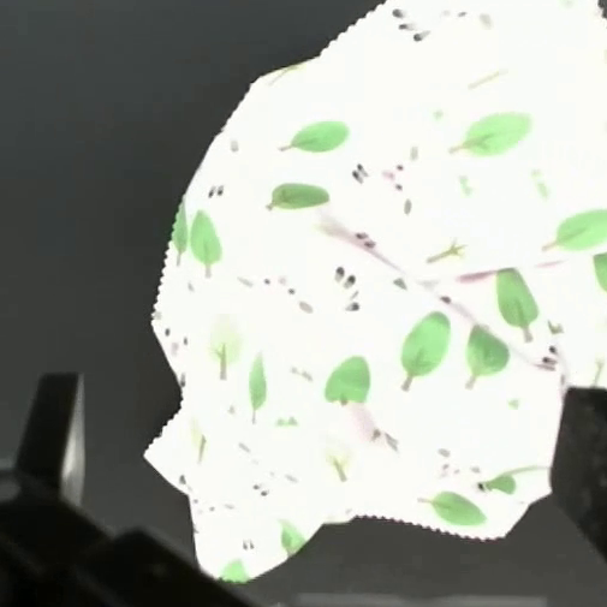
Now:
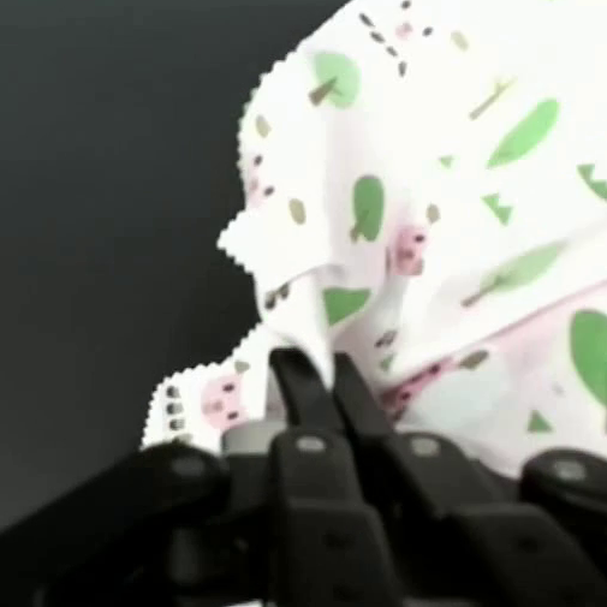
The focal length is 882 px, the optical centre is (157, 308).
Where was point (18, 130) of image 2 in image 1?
[45, 182]
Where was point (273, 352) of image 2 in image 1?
moved
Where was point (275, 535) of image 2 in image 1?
on the gripper
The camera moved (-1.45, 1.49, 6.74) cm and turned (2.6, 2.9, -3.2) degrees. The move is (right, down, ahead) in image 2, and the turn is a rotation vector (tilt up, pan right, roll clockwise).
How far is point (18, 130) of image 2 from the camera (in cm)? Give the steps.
Match in image 1: (45, 182)
Lens distortion: small
Corrected for the turn = (45, 182) rotated by (-2.6, -2.9, 3.2) degrees = (6, 214)
Shift in y = 214 - 130 = 84 px
Pixels from centre = 214 - 308 = -94 px
Depth = (focal length * move down - pixels from centre * move ahead) / shift = (882 * 1.49 - (-94) * 6.74) / 84 = (1314.18 - (-633.56)) / 84 = 1947.74 / 84 = 23.2 cm
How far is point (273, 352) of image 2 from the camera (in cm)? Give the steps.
Match in image 1: it moved, so can't triangulate
Depth: about 16.6 cm
